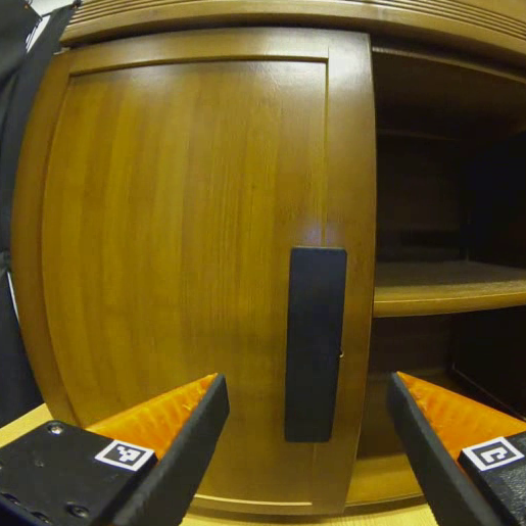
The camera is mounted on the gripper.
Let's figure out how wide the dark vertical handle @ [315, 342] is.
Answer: Around 1.2 inches, I'd say.
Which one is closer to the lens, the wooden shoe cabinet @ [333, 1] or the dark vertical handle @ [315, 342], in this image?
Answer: The dark vertical handle sits closer.
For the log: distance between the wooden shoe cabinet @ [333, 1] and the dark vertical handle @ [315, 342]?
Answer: roughly 10.7 inches
